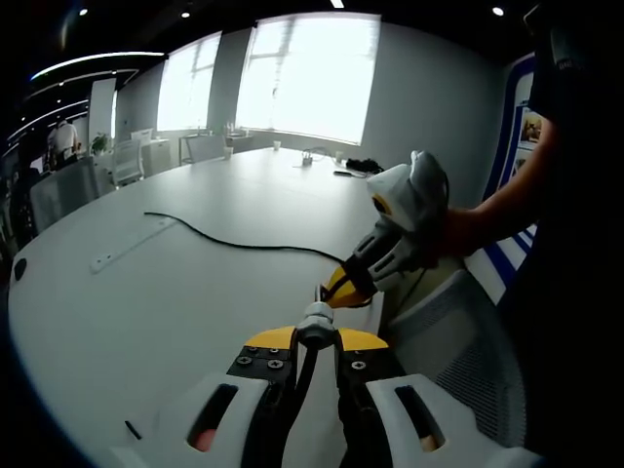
Going straight from the gland at (317, 325) to the spot at pixel (266, 252) covers thirty-eight centimetres.
The gland at (317, 325) sits eleven centimetres from the camera.
Looking at the spot at pixel (391, 150) and the spot at pixel (312, 298), the one further back is the spot at pixel (391, 150).
In the comparison between the spot at pixel (266, 252) and the spot at pixel (353, 291), the closer to the camera is the spot at pixel (353, 291).
From the viewpoint of this photo, the spot at pixel (165, 128) is three hundred seventeen centimetres away.
The spot at pixel (165, 128) lies at a distance from the spot at pixel (353, 291) of about five hundred eight centimetres.
The estimated distance from the spot at pixel (391, 150) to the spot at pixel (312, 298) is two hundred sixteen centimetres.
